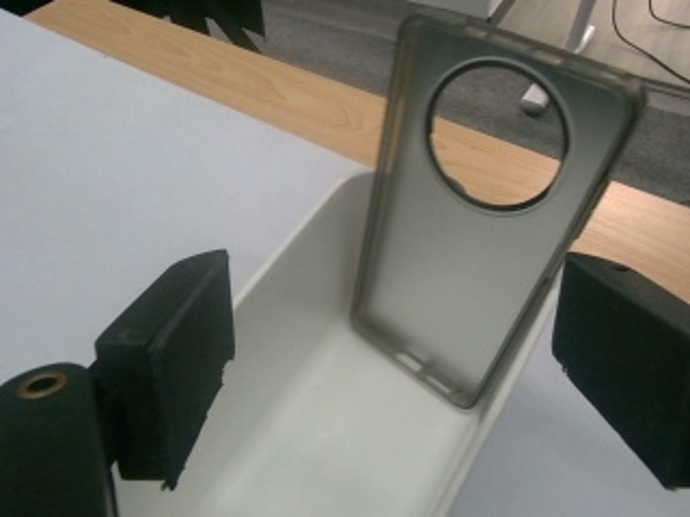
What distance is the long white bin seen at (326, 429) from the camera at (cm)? It's about 23.1 cm away.
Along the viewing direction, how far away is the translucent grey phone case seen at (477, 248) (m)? Somewhere near 0.187 m.
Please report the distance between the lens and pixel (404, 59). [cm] Its depth is about 16.2 cm.
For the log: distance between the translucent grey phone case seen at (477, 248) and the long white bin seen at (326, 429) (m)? Best guess: 0.117 m.
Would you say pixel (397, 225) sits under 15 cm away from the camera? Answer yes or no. no
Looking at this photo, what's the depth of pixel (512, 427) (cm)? Estimated at 22.9 cm.
